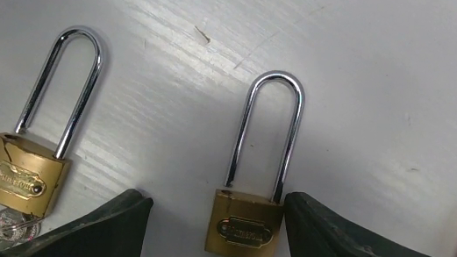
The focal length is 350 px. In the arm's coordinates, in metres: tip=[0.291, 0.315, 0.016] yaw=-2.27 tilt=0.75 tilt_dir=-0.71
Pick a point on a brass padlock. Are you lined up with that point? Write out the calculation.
Brass padlock: at (245, 224)
Going straight down, the gripper lands at: (214, 199)
Error right in the picture ≈ 0.012 m
Error up in the picture ≈ -0.008 m
Picture right, in the arm's axes = (cos(yaw), sin(yaw)) = (cos(-2.27), sin(-2.27)) = (-0.644, -0.765)
Picture up, in the arm's axes = (-sin(yaw), cos(yaw)) = (0.765, -0.644)
Move = error right × picture right + error up × picture up = 0.012 × (-0.644, -0.765) + (-0.008) × (0.765, -0.644) = (-0.014, -0.004) m
New position = tip + move = (0.291, 0.315) + (-0.014, -0.004) = (0.277, 0.311) m
Distance to move = √((-0.014)² + (-0.004)²) = 0.015 m
Lined up (within 0.02 m)? 0.015 < 0.02, so yes
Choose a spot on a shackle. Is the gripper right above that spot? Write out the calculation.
Shackle: at (75, 32)
Going straight down, the gripper lands at: (214, 199)
Error right in the picture ≈ -0.058 m
Error up in the picture ≈ 0.069 m
Picture right, in the arm's axes = (cos(yaw), sin(yaw)) = (cos(-2.27), sin(-2.27)) = (-0.644, -0.765)
Picture up, in the arm's axes = (-sin(yaw), cos(yaw)) = (0.765, -0.644)
Move = error right × picture right + error up × picture up = -0.058 × (-0.644, -0.765) + 0.069 × (0.765, -0.644) = (0.090, 0.000) m
New position = tip + move = (0.291, 0.315) + (0.090, 0.000) = (0.381, 0.315) m
Distance to move = √(0.090² + 0.000²) = 0.090 m
Lined up (within 0.02 m)? 0.090 ≥ 0.02, so no
